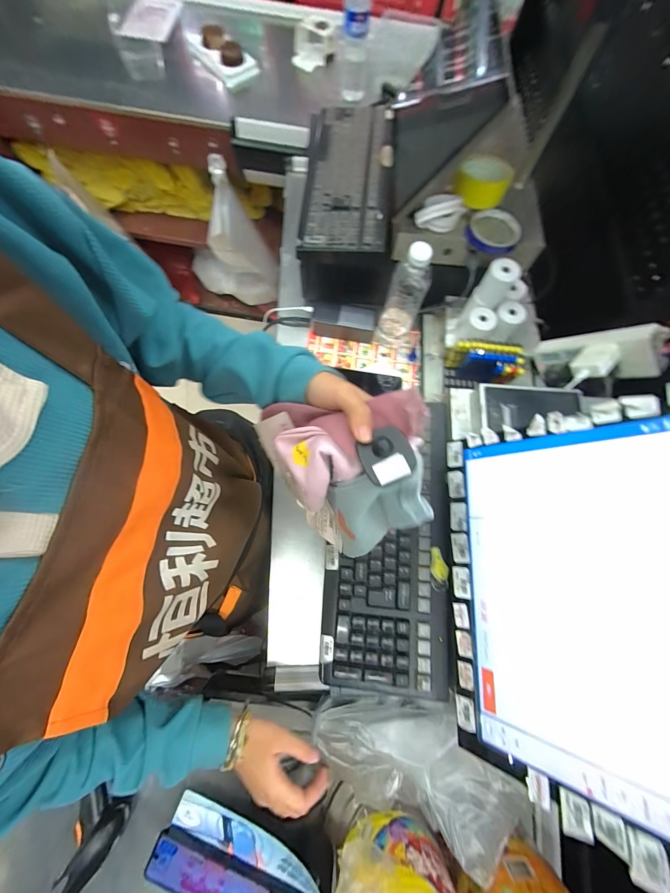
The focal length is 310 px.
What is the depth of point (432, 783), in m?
0.359
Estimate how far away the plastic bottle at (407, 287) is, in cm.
55.9
